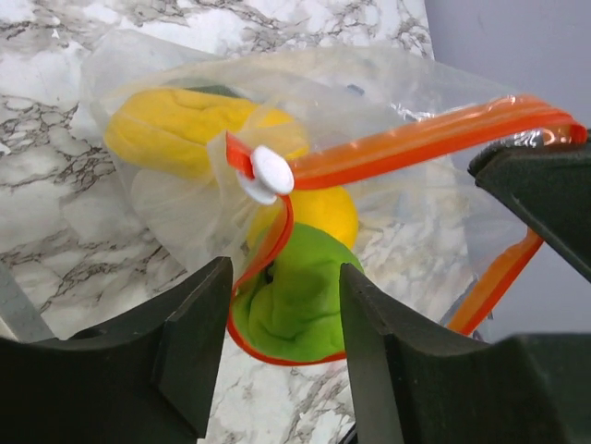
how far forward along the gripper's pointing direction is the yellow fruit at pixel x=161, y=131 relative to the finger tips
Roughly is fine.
Looks like 8 centimetres.
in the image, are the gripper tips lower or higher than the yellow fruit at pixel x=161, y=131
The gripper tips are lower in the image.
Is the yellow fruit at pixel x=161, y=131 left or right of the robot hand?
It's left for the yellow fruit at pixel x=161, y=131.
